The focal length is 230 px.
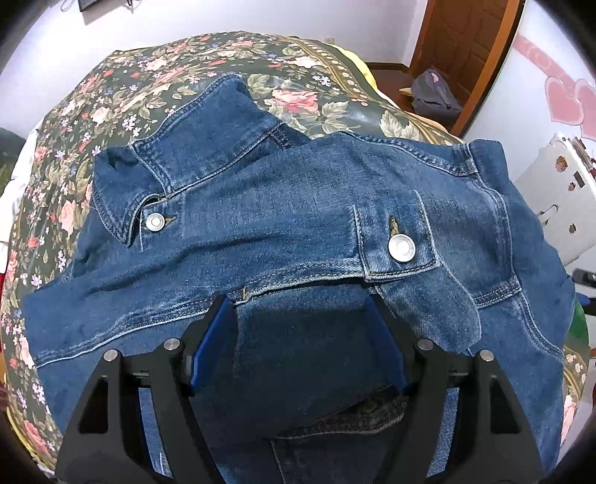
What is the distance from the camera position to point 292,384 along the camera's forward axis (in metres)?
0.102

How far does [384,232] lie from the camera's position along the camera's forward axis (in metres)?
0.123

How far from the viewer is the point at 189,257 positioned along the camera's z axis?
0.467 feet

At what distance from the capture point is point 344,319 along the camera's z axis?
11.3 centimetres

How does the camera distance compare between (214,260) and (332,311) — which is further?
(214,260)

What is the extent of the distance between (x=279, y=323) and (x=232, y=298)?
30mm

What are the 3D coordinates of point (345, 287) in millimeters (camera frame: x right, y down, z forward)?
(24, 26, 117)

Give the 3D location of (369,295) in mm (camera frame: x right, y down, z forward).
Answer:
(37, 30, 116)

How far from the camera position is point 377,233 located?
0.123 m

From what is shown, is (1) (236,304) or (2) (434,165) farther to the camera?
(2) (434,165)

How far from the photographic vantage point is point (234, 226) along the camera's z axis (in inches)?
5.83

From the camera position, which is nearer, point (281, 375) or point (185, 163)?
point (281, 375)

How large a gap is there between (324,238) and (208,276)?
7.5cm

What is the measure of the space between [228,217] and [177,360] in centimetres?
11.0

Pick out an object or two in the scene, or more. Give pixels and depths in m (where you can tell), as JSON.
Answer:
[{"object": "floral bedspread", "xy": [111, 92]}, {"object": "denim jacket", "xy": [260, 208], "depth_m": 0.156}, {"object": "sleeve cuff", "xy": [399, 242]}]

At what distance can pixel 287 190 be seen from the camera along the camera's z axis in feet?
0.524

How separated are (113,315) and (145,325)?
46 mm

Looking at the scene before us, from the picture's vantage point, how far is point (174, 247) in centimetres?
14.8
